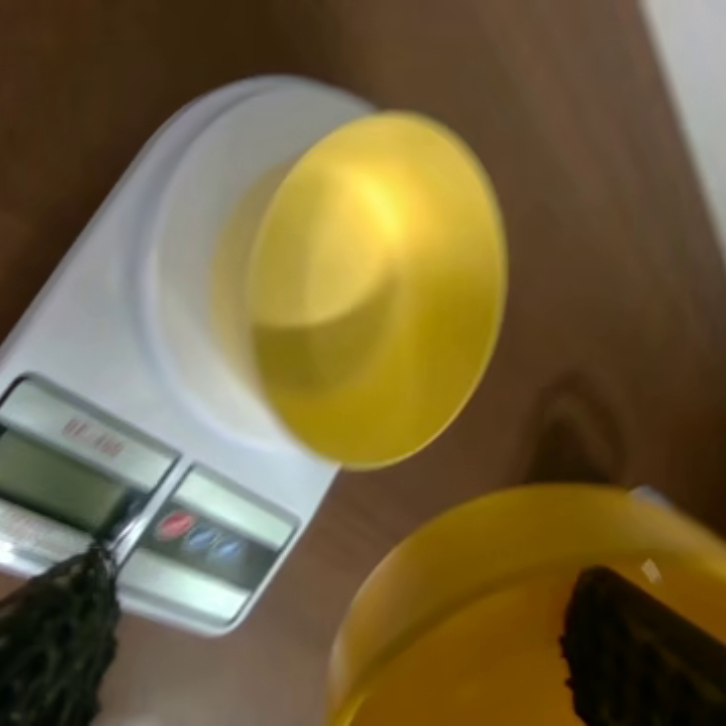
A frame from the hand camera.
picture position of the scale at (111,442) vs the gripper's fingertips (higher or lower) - higher
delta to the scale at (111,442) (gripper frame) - 0.085 meters to the left, 0.055 meters down, 0.125 meters forward
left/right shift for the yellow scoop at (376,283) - 0.010 meters to the right
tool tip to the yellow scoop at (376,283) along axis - 0.189 meters
